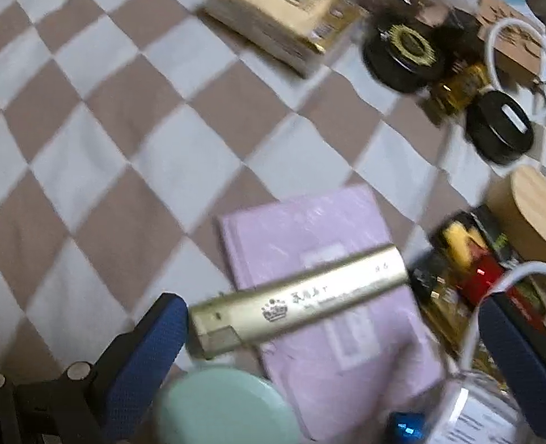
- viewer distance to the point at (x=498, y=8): 19.8 centimeters
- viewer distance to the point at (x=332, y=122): 16.1 centimeters
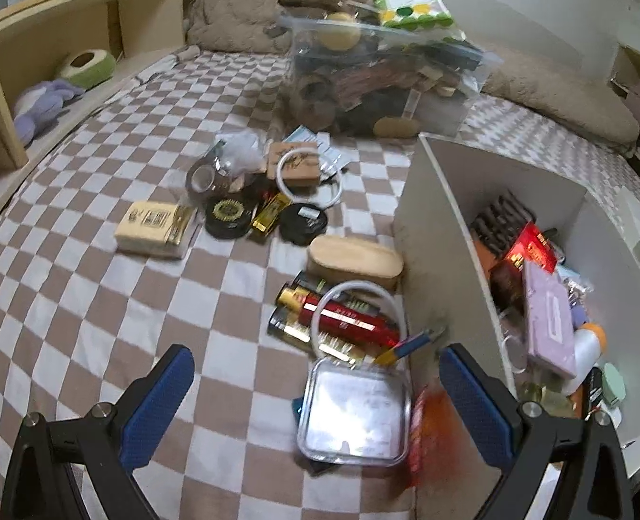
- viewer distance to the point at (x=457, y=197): 28.6 centimeters
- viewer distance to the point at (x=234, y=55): 68.7 centimeters
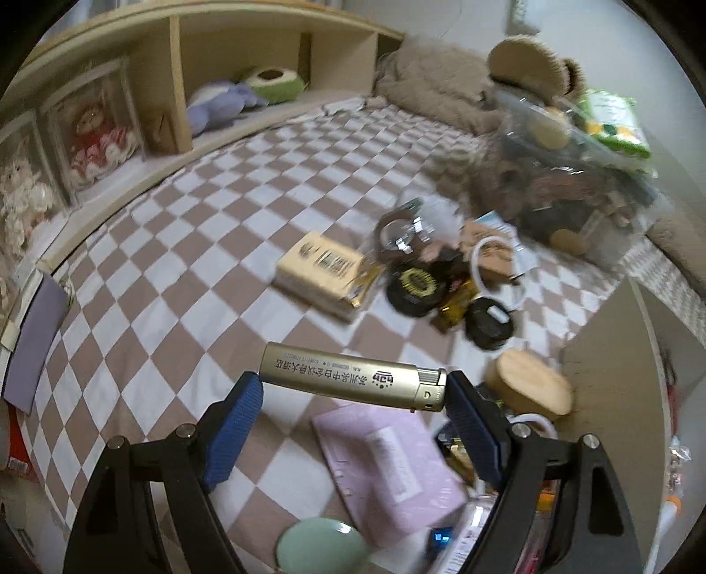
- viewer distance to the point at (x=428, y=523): 11.7 centimeters
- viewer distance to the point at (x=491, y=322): 21.6 centimeters
